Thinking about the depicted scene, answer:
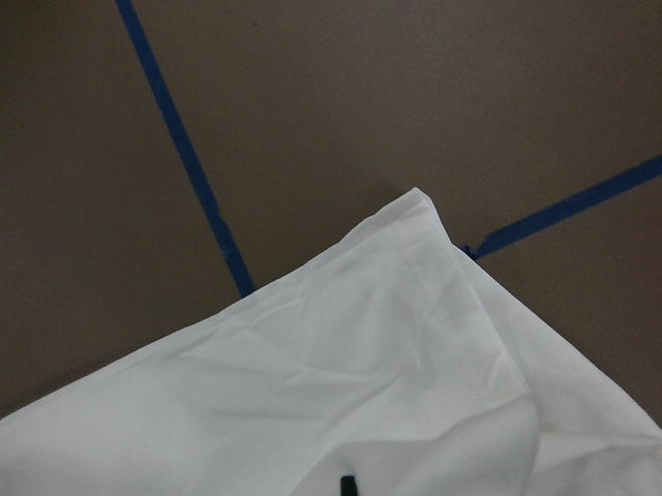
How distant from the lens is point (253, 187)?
0.956 feet

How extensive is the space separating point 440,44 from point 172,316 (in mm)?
229

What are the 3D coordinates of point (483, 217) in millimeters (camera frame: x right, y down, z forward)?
(85, -16, 268)

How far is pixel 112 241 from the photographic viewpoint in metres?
0.302

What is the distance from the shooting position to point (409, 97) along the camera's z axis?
283mm

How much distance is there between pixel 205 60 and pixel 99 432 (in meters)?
0.239

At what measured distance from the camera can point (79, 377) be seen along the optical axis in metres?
0.296

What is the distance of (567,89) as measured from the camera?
0.269 meters

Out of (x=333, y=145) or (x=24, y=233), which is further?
(x=24, y=233)

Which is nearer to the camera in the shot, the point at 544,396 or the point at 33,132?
the point at 544,396

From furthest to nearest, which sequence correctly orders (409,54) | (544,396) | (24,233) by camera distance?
(24,233) > (409,54) > (544,396)

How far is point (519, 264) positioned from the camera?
0.860 ft

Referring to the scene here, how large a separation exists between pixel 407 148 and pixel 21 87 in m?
0.266

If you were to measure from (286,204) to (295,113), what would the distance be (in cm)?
5.7

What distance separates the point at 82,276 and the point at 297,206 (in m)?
0.145

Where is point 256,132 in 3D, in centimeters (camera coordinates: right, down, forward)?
(-4.7, -7.0, 29.5)

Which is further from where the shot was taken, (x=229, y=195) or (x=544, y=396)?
(x=229, y=195)

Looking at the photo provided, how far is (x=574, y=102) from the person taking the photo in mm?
267

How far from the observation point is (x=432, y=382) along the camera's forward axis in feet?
0.850

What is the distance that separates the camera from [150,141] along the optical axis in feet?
1.004

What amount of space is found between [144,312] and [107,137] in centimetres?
11.7

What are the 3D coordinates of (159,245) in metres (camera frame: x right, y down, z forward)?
(-0.107, -0.001, 0.297)

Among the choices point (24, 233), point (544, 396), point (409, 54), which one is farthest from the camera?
point (24, 233)
